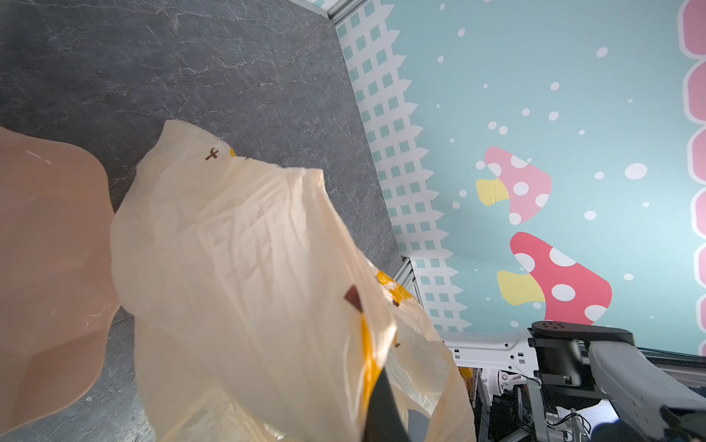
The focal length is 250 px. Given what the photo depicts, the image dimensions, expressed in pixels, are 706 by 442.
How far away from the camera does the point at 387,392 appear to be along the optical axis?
0.07m

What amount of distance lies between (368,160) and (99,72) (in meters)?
0.56

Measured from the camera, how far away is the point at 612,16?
0.46 metres

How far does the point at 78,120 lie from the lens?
263 millimetres

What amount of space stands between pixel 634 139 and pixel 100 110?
2.857 feet

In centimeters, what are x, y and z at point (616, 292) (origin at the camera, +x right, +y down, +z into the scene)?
(61.1, 17.4, 58.4)

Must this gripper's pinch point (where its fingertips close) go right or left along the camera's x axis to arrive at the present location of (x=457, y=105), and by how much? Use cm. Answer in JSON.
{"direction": "right", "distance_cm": 25.9}

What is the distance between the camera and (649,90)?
1.520ft

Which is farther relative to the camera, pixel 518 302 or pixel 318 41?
pixel 518 302

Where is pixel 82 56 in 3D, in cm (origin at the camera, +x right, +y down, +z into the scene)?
(-30.4, -16.1, 27.2)

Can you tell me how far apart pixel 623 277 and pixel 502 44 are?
57.0cm

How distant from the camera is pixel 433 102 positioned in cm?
66.2

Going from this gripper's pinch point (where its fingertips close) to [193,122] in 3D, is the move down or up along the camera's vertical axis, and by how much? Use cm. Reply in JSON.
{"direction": "up", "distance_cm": 17.4}

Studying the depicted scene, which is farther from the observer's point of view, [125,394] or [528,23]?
[528,23]

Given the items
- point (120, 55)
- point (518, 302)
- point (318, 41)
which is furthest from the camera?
point (518, 302)

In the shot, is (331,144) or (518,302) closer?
(331,144)

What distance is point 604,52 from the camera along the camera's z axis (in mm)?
478

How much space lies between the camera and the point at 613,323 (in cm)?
60.6

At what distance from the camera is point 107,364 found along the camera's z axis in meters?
0.26

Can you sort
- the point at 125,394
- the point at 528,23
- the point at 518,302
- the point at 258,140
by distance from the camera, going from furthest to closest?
the point at 518,302, the point at 528,23, the point at 258,140, the point at 125,394

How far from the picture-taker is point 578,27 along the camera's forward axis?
0.49 metres

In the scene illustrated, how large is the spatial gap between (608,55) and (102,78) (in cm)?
81.4

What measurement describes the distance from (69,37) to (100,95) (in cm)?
5.8

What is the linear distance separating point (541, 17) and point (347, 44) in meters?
0.48

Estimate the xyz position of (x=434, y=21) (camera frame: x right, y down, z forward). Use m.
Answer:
(0.188, -0.442, 0.608)

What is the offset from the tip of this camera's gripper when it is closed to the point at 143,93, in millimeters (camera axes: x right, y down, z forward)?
(-270, -193, 218)

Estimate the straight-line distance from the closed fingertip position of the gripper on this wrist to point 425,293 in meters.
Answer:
0.83
